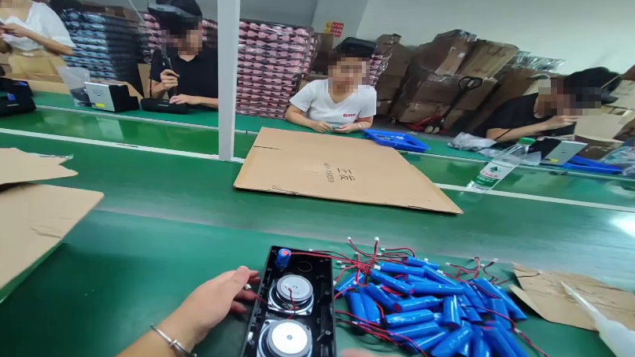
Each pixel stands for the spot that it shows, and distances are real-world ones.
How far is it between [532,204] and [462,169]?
1142 millimetres

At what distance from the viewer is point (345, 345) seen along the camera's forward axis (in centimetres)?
29.5

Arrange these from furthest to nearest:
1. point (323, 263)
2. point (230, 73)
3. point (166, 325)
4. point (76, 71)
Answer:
point (76, 71) → point (230, 73) → point (323, 263) → point (166, 325)

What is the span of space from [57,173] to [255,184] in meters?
0.401

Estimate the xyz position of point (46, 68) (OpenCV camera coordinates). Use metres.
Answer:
(-1.899, -1.038, 1.591)

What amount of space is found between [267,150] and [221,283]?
756 mm

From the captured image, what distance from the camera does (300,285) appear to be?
0.317 meters

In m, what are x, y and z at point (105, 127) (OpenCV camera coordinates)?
(-1.092, -0.363, 1.171)

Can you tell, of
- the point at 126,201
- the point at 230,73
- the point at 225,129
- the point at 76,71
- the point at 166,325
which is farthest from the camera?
the point at 76,71

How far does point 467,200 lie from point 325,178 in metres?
0.502

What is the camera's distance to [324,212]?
597 millimetres

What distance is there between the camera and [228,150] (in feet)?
2.532

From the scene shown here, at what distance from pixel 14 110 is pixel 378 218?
5.137 ft

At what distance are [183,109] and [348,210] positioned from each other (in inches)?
45.92

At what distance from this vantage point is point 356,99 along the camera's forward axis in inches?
54.96

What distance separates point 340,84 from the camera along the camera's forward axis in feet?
4.406

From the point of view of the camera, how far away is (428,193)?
2.682 ft

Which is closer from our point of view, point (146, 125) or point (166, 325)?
point (166, 325)

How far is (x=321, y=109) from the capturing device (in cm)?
149.7

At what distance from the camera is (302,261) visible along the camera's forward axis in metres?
0.362

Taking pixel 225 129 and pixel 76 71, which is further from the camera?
pixel 76 71

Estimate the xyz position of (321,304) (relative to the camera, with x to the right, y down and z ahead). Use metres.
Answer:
(0.008, 0.226, 0.312)

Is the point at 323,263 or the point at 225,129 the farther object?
the point at 225,129
